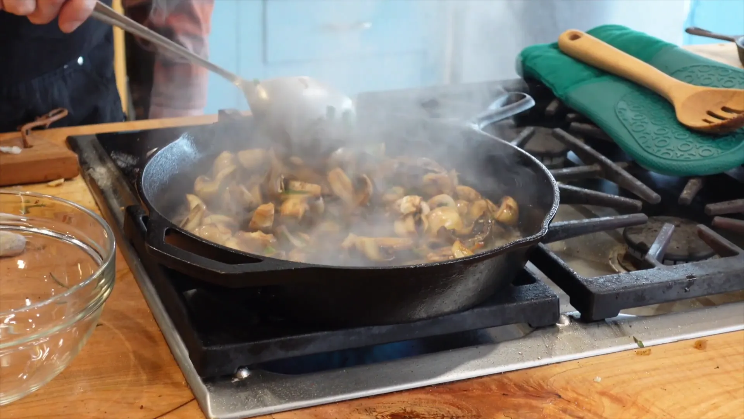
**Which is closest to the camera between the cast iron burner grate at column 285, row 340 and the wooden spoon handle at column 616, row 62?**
the cast iron burner grate

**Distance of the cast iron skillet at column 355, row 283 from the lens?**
28.3 in

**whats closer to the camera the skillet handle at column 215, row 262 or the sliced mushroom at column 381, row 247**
the skillet handle

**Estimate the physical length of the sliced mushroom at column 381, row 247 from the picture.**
1.8 in

